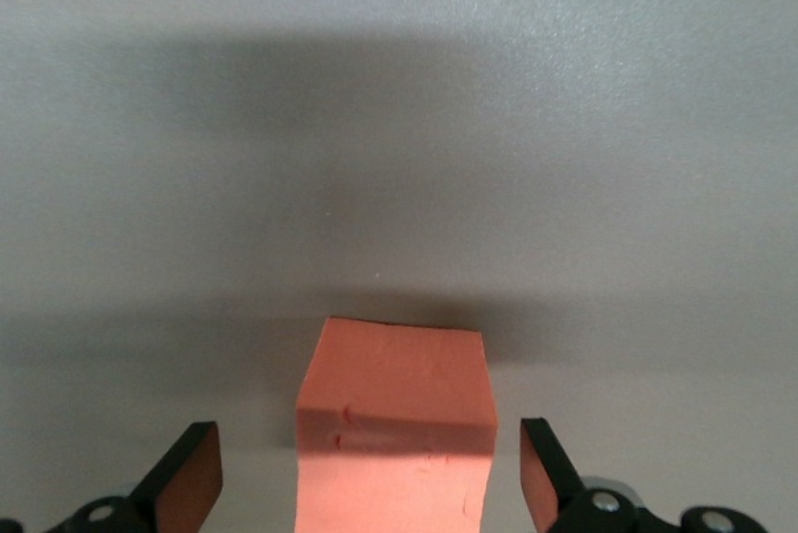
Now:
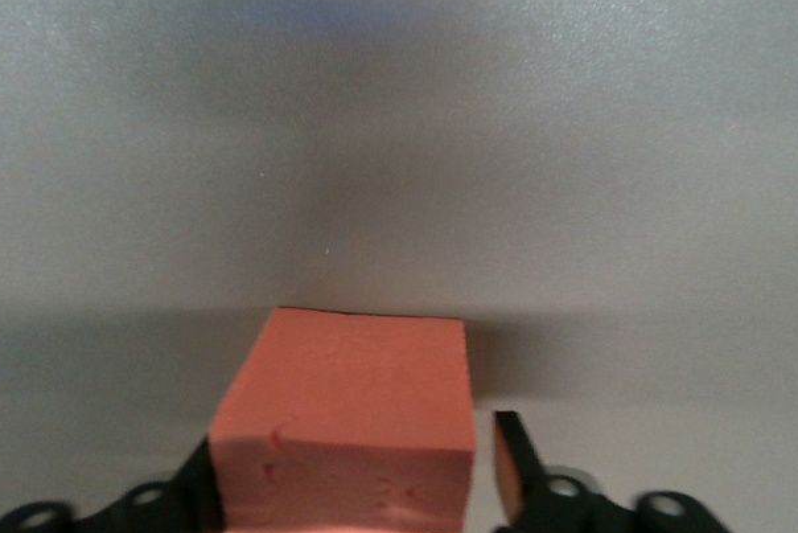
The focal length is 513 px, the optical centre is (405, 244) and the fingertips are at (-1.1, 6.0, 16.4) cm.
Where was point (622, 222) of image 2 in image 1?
[612, 224]
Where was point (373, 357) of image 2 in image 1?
[412, 358]
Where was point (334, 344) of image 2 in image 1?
[381, 347]
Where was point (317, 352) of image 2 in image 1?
[368, 352]
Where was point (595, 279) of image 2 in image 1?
[589, 270]
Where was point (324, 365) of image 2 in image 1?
[375, 362]
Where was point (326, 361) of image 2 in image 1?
[376, 360]
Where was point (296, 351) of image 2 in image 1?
[353, 349]
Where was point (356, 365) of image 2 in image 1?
[400, 363]
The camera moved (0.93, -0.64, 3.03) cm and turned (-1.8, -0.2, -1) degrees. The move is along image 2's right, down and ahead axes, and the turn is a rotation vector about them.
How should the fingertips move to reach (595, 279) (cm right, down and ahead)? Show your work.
In image 1: (589, 270)
Lens distortion: small
With the camera's turn undone = (589, 270) rotated by (1.8, 0.2, 1) degrees = (590, 257)
Shift in y = 257 − 279 = -22 px
Pixels from centre = 257 − 244 = 13 px
Depth = (focal length × move down − pixels from centre × move ahead) ÷ shift = (513 × (-0.64) − 13 × 3.03) ÷ (-22) = (-328.32 − 39.39) ÷ (-22) = -367.71 ÷ (-22) = 16.7 cm
Right of the camera = (x − centre x) × depth ÷ focal length = (595 − 405) × 16.7 ÷ 513 = 6.2 cm
Down from the camera = (y − centre y) × depth ÷ focal length = (279 − 244) × 16.7 ÷ 513 = 1.1 cm
Offset = (right, down, depth) − fingertips = (6.2, 1.1, 16.7) − (-1.1, 6.0, 16.4) = (7.3, -4.9, 0.3) cm
Between the fingers? no
